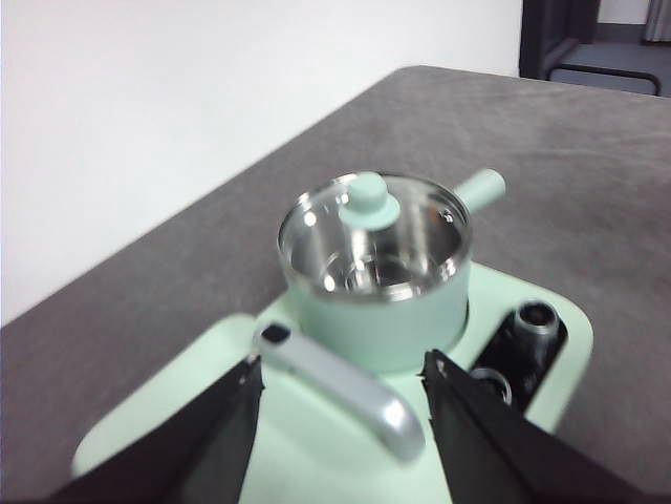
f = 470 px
Question: The lid at pixel (375,236) is how far from the camera?
Answer: approximately 14.7 inches

Question: gripper aperture needed for the mint-green knob at pixel (371,209)?
Answer: approximately 1.6 inches

Question: For a two-finger grasp, how wide is the lid at pixel (375,236)?
Answer: approximately 3.9 inches

Question: Let me know the length of the lid at pixel (375,236).
Answer: approximately 6.0 inches

Question: Give me the depth of the mint-green knob at pixel (371,209).
Answer: approximately 14.2 inches

